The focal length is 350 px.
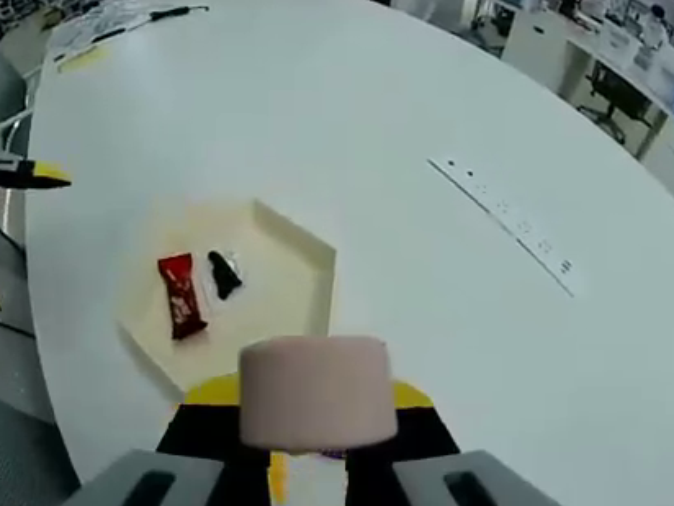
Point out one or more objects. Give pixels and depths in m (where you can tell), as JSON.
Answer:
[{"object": "red-wrapped bar", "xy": [180, 293], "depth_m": 0.313}, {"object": "cream hexagonal tray", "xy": [292, 256], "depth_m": 0.368}, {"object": "pale pink marshmallow-like cylinder", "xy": [316, 388]}, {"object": "long power strip", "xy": [512, 223], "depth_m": 0.442}]

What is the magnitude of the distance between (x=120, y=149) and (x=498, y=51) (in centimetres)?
281.1

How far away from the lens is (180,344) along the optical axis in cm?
29.7

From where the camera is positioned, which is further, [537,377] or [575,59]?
[575,59]

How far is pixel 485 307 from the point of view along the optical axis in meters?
0.362

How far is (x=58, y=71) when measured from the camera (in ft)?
2.068

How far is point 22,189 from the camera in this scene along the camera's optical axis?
0.262 m

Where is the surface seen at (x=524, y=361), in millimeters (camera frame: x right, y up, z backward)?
(206, -121, -327)

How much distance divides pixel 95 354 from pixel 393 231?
1.189ft

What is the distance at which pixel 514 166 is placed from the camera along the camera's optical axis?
0.521m

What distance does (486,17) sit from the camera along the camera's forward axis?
281.7 centimetres

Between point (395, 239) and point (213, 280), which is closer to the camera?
point (213, 280)

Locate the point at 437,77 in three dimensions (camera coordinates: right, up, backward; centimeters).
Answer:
(23.4, 38.7, -68.3)

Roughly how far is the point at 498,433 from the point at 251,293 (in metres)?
0.287

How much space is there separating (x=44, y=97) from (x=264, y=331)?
804 millimetres

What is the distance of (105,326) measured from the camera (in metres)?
0.298

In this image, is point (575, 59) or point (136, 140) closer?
point (136, 140)

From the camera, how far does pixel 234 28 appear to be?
2.553ft
